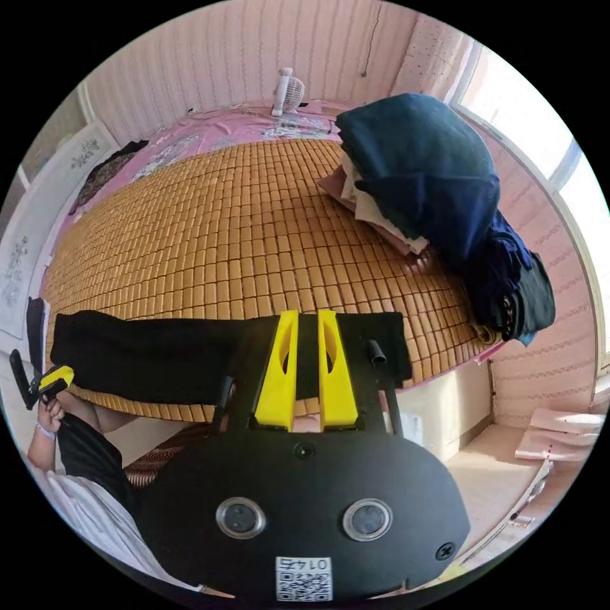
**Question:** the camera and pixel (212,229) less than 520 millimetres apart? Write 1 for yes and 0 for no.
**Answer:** 1

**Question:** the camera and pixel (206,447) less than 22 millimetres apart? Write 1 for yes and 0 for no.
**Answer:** 0

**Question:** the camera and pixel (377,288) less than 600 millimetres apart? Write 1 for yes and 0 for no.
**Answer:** 1

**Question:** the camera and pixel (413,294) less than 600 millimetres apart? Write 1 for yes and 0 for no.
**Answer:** 1

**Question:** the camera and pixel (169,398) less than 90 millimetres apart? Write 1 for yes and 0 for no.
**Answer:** 0

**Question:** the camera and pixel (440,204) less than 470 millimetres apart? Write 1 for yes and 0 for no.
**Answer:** 1

